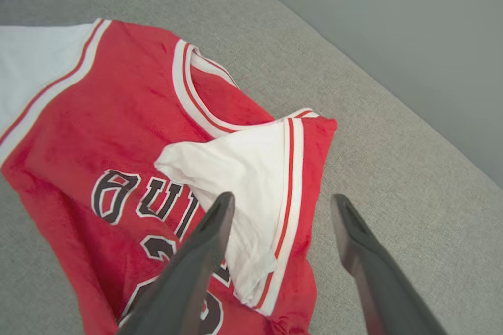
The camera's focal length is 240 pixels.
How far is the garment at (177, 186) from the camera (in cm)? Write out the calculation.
Actual size ≈ 24.1 cm
Edge pixels: (13, 186), (319, 186)
Size in pixels = 319 - 13 = 306 px
Distance from the camera = focal length · actual size / size in pixels = 240 · 24.1 / 306 = 18.9 cm
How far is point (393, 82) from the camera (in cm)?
47.6
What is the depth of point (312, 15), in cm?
47.8
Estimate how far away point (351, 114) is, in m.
0.27
